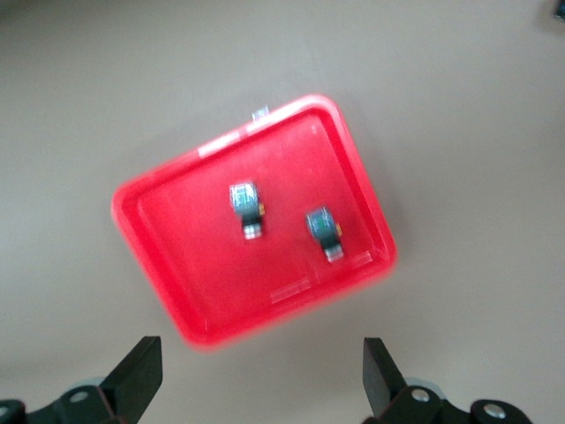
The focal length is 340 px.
Is the red tray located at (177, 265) located on the left relative to the gripper in this image?
A: No
B: Yes
B
After a 0.6 m push forward along its pointing axis, is the end effector still shy of the red tray?
A: No
B: Yes
A
